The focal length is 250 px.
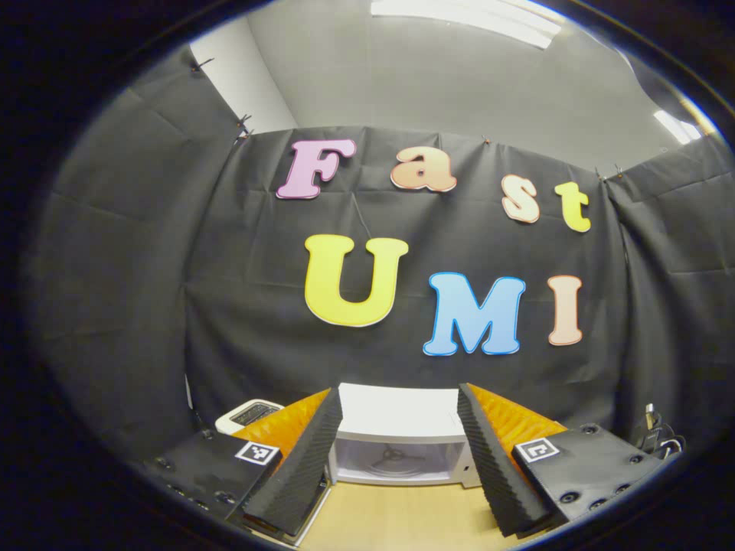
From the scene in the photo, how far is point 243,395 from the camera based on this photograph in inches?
29.25

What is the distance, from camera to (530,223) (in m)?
0.790

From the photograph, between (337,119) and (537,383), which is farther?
(337,119)

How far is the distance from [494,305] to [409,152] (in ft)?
2.490

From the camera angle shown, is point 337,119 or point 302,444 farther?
point 337,119

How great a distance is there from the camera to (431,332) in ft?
2.496

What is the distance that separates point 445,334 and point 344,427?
0.484 meters

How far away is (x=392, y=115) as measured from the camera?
1947 millimetres

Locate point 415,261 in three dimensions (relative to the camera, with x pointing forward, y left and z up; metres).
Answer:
(0.809, -0.160, 0.054)

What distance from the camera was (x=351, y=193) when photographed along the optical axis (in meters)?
0.873

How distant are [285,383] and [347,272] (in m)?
0.484

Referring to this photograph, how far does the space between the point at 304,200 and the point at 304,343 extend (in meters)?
0.593

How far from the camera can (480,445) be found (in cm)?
7.9

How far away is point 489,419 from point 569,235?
107.4cm

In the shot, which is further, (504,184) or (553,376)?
(504,184)

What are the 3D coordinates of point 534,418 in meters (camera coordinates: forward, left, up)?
(0.084, -0.083, -0.085)

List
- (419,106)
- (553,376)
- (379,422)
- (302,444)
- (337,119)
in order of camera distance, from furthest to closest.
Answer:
(337,119)
(419,106)
(553,376)
(379,422)
(302,444)

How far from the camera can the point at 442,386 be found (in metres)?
0.721

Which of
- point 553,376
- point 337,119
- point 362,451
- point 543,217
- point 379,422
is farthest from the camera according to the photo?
point 337,119

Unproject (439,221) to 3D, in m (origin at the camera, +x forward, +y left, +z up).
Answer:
(0.826, -0.254, 0.220)

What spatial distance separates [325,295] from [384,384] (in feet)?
1.273

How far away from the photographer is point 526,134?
5.327 feet

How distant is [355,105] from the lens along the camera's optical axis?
1.888 metres
